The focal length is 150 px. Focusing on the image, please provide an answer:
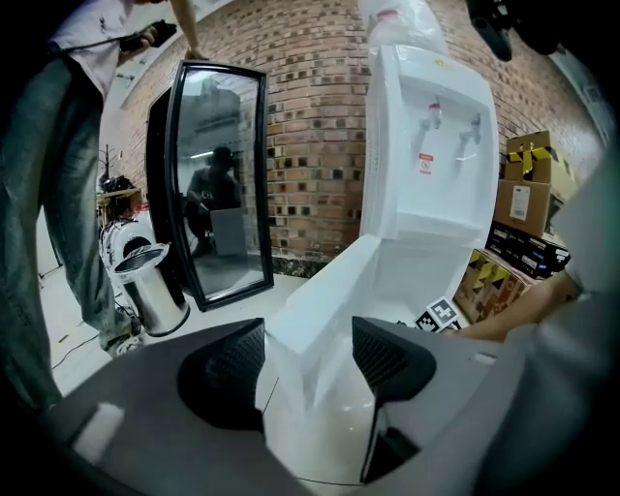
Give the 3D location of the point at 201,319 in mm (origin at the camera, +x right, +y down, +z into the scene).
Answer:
(-471, 318, 517)

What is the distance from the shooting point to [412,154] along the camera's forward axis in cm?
22.8

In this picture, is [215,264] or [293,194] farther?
[293,194]

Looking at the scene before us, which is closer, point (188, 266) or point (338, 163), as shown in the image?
point (188, 266)

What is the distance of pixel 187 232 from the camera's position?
0.451 meters

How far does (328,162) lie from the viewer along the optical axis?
0.613m

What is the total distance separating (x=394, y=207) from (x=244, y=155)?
57.4 centimetres

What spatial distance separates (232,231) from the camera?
577mm

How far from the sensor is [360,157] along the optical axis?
0.568 metres

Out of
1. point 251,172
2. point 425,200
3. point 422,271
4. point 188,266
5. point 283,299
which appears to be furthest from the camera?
point 283,299

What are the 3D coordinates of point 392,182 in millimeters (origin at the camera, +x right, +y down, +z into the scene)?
(159, -122, 240)

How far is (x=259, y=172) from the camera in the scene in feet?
1.774

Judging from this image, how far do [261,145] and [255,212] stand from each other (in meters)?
0.280

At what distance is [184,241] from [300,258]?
1.865ft

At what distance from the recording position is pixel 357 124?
51.3cm

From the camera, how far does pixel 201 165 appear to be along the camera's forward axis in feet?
1.380

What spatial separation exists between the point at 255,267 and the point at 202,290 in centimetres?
26.0

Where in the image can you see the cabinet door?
(320, 311)
